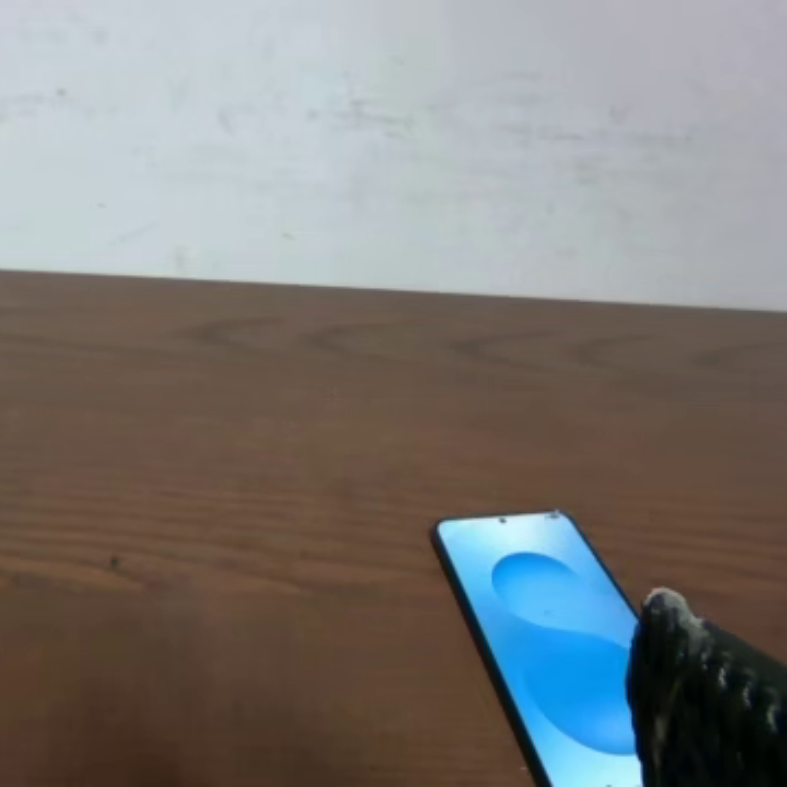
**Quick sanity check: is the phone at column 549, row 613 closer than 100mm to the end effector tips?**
no

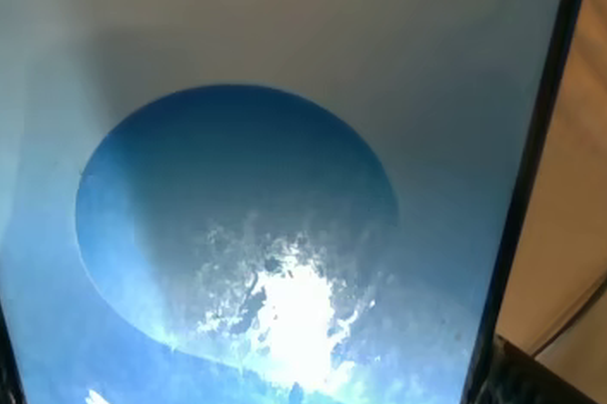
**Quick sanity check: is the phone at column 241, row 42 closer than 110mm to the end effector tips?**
yes

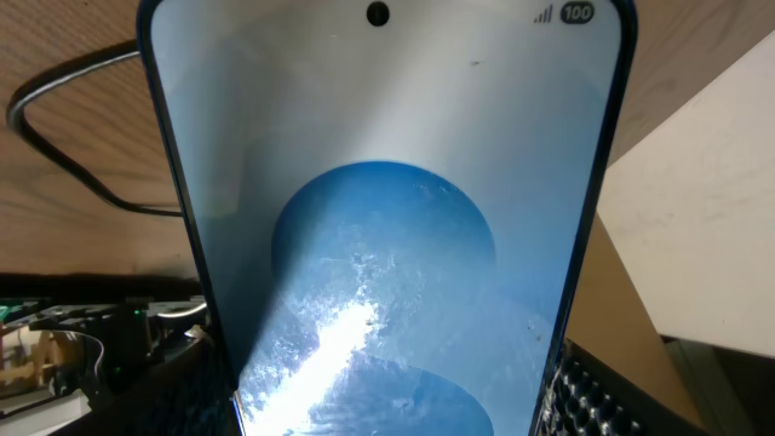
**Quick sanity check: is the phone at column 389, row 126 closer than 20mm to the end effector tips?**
no

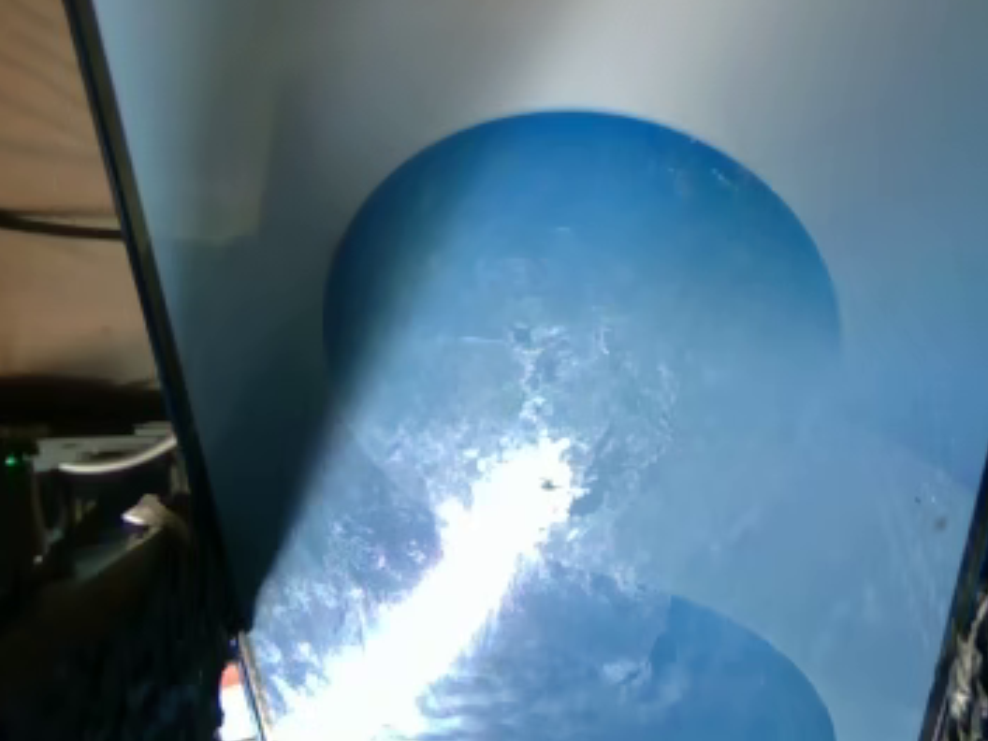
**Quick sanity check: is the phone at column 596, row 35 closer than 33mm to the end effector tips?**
no

